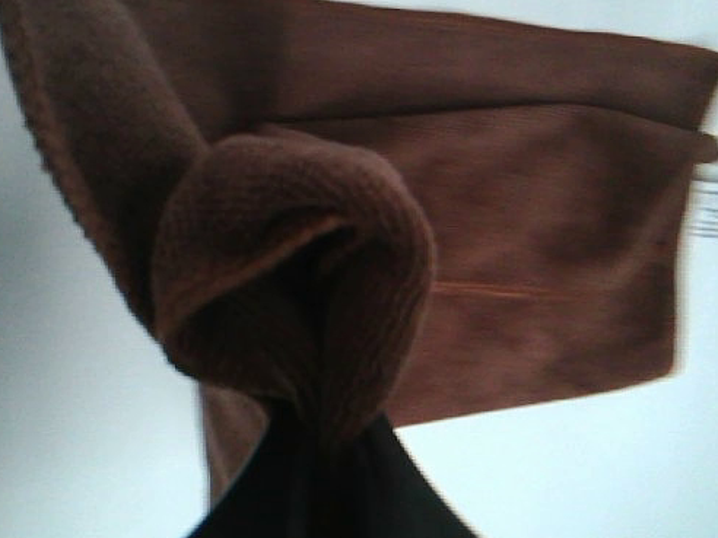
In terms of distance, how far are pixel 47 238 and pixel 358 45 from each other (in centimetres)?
11.3

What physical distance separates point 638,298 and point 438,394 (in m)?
0.098

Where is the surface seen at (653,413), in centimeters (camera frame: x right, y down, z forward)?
(13.4, 6.6, 34.0)

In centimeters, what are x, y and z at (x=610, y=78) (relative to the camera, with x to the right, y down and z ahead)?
(9.5, -7.2, 27.8)

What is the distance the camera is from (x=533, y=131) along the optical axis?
264mm

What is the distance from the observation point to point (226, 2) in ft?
0.694

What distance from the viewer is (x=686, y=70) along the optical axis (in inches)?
11.45

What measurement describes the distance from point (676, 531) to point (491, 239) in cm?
20.6

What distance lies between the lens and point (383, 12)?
0.233 metres

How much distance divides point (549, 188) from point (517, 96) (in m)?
0.037

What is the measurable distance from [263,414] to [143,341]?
5.01 inches

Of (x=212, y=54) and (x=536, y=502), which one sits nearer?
(x=212, y=54)

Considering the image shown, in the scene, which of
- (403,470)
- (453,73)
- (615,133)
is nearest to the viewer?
(403,470)

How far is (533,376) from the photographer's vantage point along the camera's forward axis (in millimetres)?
295

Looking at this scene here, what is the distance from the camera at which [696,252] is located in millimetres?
324

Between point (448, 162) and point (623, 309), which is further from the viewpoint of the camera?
point (623, 309)

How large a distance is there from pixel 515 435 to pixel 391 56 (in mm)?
165

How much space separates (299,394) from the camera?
0.106 metres

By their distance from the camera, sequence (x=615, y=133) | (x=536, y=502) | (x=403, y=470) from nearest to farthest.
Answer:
(x=403, y=470) < (x=615, y=133) < (x=536, y=502)

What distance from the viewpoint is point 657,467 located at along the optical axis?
352 millimetres

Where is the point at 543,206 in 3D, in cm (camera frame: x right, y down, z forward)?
(6.9, -2.4, 27.4)

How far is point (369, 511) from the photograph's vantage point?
83 mm
